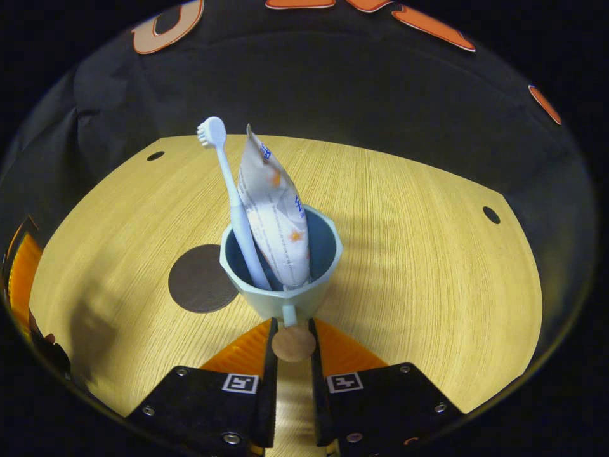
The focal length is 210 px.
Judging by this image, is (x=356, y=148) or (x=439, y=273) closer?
(x=439, y=273)

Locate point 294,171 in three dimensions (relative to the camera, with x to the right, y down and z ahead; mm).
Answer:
(-17, -129, 397)

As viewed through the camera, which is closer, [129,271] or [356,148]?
[129,271]

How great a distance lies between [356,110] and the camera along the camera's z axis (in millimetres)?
378

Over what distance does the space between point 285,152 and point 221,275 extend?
353mm

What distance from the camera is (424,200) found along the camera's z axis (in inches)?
13.69

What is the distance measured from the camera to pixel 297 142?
1.595ft

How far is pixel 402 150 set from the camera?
16.90 inches

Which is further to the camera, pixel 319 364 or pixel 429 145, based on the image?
pixel 429 145

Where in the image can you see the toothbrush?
[243,233]

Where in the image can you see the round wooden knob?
[293, 343]

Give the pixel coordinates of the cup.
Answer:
[288, 302]

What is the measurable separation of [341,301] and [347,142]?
1.383 ft

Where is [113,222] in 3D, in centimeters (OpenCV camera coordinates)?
(-38.4, -2.8, 29.0)

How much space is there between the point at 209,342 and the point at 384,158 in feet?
1.680

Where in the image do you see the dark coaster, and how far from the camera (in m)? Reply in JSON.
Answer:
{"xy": [199, 280], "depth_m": 0.219}

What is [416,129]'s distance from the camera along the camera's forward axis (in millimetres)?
365

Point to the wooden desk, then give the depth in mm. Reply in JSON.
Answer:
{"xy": [420, 254], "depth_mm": 261}

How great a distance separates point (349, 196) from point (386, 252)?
13.1 centimetres

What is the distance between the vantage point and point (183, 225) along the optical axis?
0.286 meters

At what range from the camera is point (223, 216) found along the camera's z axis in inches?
11.82

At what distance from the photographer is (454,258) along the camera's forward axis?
0.255 meters
